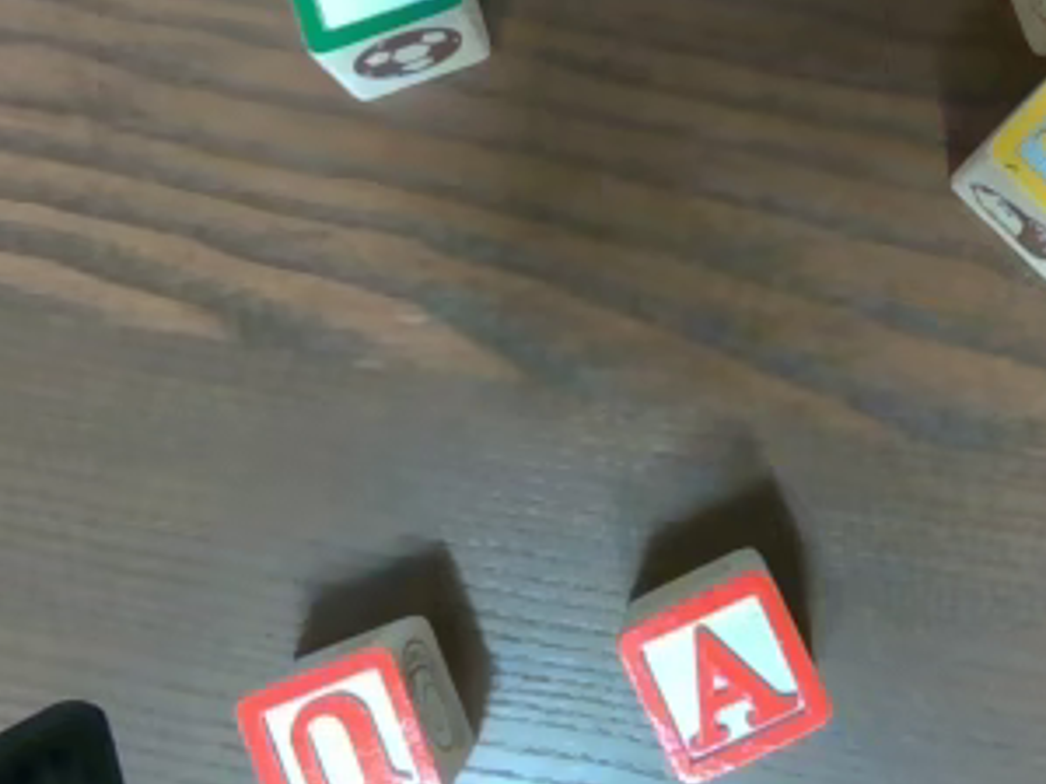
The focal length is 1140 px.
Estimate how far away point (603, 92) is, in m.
0.23
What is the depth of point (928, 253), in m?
0.23
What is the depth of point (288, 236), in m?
0.23
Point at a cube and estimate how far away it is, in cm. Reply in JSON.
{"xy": [729, 680], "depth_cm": 19.9}
